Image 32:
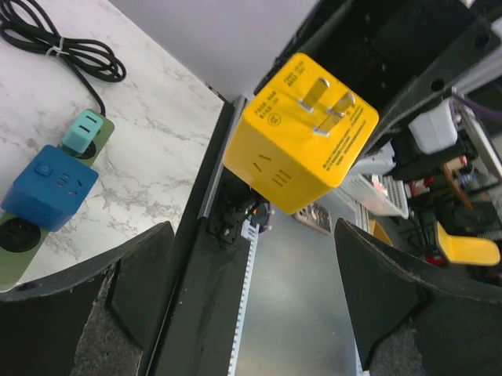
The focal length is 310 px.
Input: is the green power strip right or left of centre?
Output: left
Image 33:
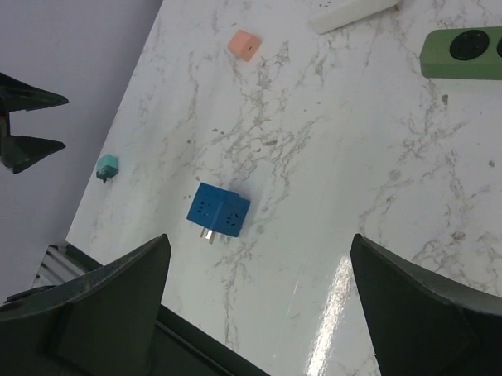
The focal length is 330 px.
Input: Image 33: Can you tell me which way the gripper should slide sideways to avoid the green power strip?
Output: left
